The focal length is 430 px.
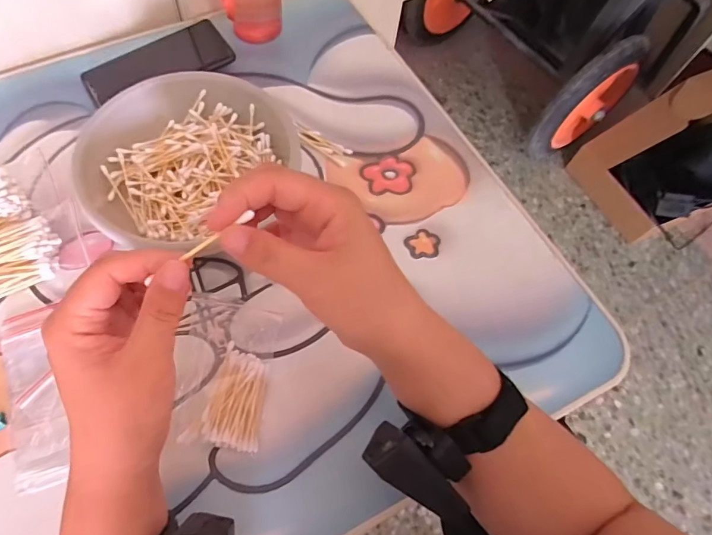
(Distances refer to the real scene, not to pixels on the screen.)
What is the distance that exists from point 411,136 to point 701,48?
104.6 centimetres

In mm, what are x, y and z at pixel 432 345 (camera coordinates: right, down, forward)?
(44, 46, 252)

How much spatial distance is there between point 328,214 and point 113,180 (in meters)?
0.262

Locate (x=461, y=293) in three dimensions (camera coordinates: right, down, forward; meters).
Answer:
(0.097, 0.026, 0.412)

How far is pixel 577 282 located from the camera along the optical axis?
0.428 meters

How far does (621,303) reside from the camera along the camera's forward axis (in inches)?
37.71

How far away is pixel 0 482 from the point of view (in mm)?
285

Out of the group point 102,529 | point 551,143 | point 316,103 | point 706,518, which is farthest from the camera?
point 551,143

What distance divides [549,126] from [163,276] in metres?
0.988

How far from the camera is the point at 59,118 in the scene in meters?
0.457

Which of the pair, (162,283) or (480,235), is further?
(480,235)

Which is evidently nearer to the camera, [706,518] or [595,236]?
[706,518]

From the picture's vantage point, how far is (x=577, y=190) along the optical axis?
1077 mm

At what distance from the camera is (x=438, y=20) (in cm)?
126.4

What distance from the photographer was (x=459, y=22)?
1262 millimetres

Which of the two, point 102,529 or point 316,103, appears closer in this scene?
point 102,529

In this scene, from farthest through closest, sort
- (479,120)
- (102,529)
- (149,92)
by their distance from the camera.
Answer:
1. (479,120)
2. (149,92)
3. (102,529)

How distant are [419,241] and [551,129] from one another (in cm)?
73.2

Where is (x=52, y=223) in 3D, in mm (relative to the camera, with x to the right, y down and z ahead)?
(-281, -40, 377)

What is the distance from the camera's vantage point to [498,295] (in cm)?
40.7

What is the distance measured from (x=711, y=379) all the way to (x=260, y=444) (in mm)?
948

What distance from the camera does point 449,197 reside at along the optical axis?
465mm

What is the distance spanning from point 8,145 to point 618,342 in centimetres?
63.8
